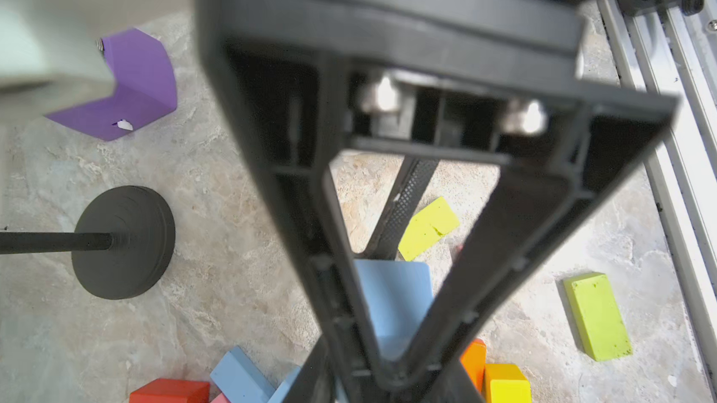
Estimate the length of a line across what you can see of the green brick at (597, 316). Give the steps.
Actual size ≈ 3.5 cm
Edges: (576, 324), (618, 310)
Size in the image = √((618 − 576)² + (324 − 310)²) = 44 px
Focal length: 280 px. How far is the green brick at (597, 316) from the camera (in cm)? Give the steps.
Depth = focal length × actual size ÷ size in the image = 280 × 3.5 ÷ 44 = 22.3 cm
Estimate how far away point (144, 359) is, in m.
0.284
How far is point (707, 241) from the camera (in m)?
0.240
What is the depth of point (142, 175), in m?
0.315
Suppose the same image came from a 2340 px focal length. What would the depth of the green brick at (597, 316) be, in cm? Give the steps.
Depth = focal length × actual size ÷ size in the image = 2340 × 3.5 ÷ 44 = 186.1 cm
